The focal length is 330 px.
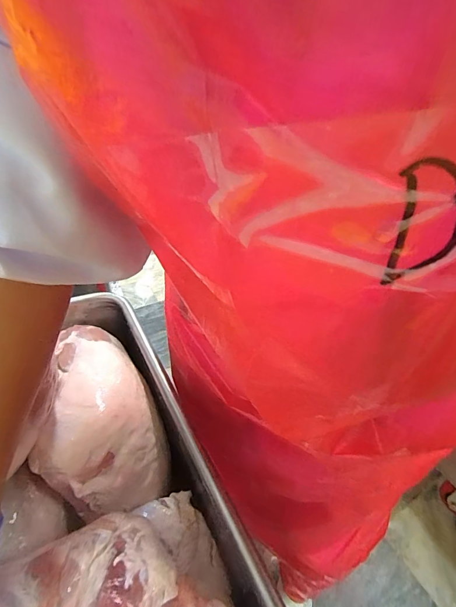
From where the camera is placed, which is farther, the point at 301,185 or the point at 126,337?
the point at 126,337

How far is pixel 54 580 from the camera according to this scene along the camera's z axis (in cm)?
27.7

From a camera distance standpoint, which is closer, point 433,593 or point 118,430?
point 118,430

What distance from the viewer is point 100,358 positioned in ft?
1.783

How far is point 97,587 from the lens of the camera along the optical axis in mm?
274

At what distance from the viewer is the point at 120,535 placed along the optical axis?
0.316 meters

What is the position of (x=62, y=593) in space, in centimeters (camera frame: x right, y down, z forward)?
(-13.6, 23.7, 27.2)

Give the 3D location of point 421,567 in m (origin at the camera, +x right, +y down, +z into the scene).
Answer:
(0.546, 0.746, 0.939)

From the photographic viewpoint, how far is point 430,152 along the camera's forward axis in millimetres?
70

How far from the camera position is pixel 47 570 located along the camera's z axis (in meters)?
0.283

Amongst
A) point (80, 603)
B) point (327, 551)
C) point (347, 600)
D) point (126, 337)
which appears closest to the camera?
point (80, 603)

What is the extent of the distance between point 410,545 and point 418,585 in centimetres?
9.1

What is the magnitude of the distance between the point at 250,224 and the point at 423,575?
49.54 inches

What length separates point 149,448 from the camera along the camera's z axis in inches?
19.67

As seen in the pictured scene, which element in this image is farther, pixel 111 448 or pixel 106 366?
pixel 106 366

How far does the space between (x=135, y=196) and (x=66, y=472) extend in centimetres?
38.7

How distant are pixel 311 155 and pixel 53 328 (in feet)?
0.921

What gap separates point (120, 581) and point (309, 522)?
293 mm

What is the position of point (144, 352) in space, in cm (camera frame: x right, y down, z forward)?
(-13.5, 8.0, 53.9)

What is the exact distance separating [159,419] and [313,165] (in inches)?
21.47

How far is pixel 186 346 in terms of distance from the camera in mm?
462

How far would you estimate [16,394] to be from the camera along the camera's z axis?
0.272 meters

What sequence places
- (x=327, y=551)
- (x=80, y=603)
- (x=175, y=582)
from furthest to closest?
1. (x=327, y=551)
2. (x=175, y=582)
3. (x=80, y=603)
